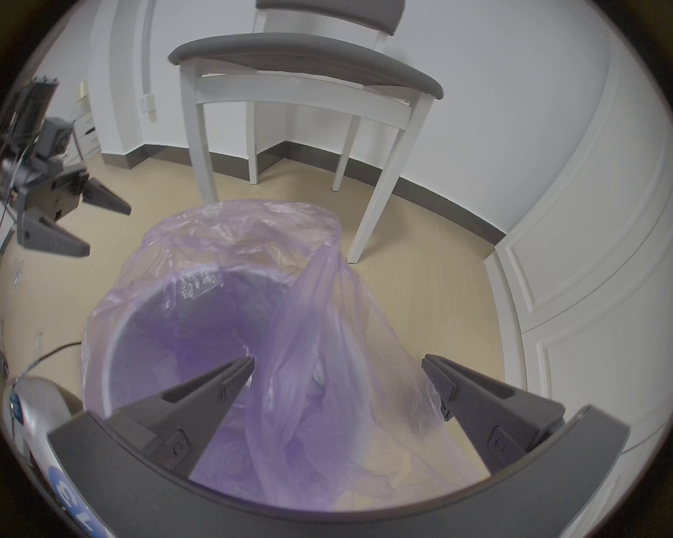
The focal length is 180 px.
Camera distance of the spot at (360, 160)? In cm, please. 74.2 cm
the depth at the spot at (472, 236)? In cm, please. 79.9 cm
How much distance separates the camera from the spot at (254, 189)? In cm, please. 61.5 cm
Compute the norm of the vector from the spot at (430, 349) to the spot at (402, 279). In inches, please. 8.3 in
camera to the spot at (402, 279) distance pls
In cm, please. 51.9 cm
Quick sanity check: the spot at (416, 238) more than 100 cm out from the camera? No
